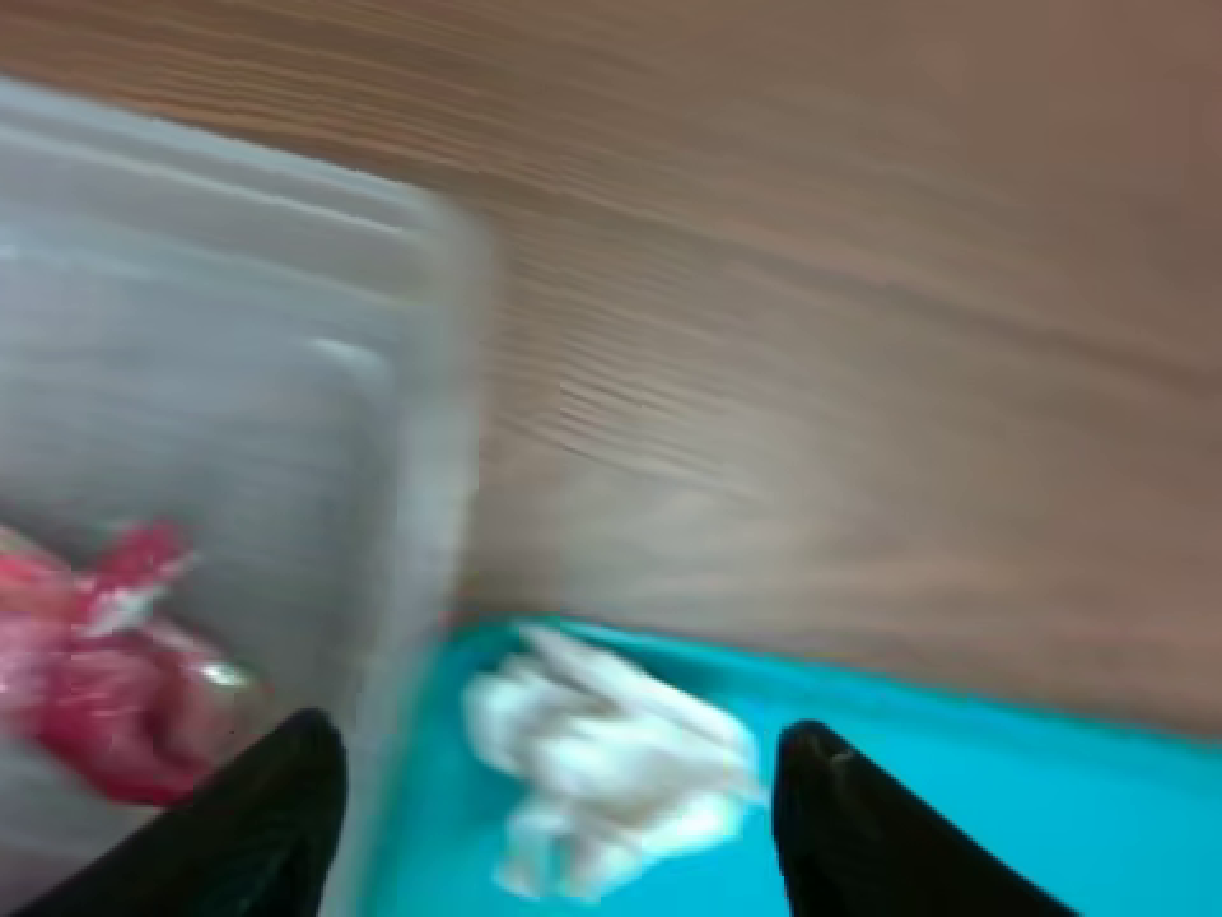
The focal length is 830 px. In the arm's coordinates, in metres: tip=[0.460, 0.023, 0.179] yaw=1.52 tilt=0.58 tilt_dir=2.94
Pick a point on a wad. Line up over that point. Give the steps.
Wad: at (599, 762)
Where the gripper would land: (503, 626)
Gap right in the picture ~ 0.026 m
Gap up in the picture ~ -0.034 m
Picture right, in the arm's axes = (cos(yaw), sin(yaw)) = (cos(1.52), sin(1.52)) = (0.051, 0.999)
Picture up, in the arm's axes = (-sin(yaw), cos(yaw)) = (-0.999, 0.051)
Move = gap right * picture right + gap up * picture up = 0.026 * (0.051, 0.999) + (-0.034) * (-0.999, 0.051) = (0.035, 0.024) m
New position = tip + move = (0.460, 0.023) + (0.035, 0.024) = (0.495, 0.047) m
Distance to move = sqrt(0.035**2 + 0.024**2) = 0.042 m
Already lined up (within 0.02 m)? 0.042 >= 0.02, so no
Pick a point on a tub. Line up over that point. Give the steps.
Tub: at (413, 436)
Where the gripper would land: (503, 626)
Gap right in the picture ~ -0.031 m
Gap up in the picture ~ 0.062 m
Picture right, in the arm's axes = (cos(yaw), sin(yaw)) = (cos(1.52), sin(1.52)) = (0.051, 0.999)
Picture up, in the arm's axes = (-sin(yaw), cos(yaw)) = (-0.999, 0.051)
Move = gap right * picture right + gap up * picture up = -0.031 * (0.051, 0.999) + 0.062 * (-0.999, 0.051) = (-0.064, -0.028) m
New position = tip + move = (0.460, 0.023) + (-0.064, -0.028) = (0.396, -0.005) m
Distance to move = sqrt((-0.064)**2 + (-0.028)**2) = 0.070 m
Already lined up (within 0.02 m)? 0.070 >= 0.02, so no
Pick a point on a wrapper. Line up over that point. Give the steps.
Wrapper: at (1, 635)
Where the gripper would land: (503, 626)
Gap right in the picture ~ -0.149 m
Gap up in the picture ~ -0.004 m
Picture right, in the arm's axes = (cos(yaw), sin(yaw)) = (cos(1.52), sin(1.52)) = (0.051, 0.999)
Picture up, in the arm's axes = (-sin(yaw), cos(yaw)) = (-0.999, 0.051)
Move = gap right * picture right + gap up * picture up = -0.149 * (0.051, 0.999) + (-0.004) * (-0.999, 0.051) = (-0.004, -0.149) m
New position = tip + move = (0.460, 0.023) + (-0.004, -0.149) = (0.456, -0.126) m
Distance to move = sqrt((-0.004)**2 + (-0.149)**2) = 0.149 m
Already lined up (within 0.02 m)? 0.149 >= 0.02, so no
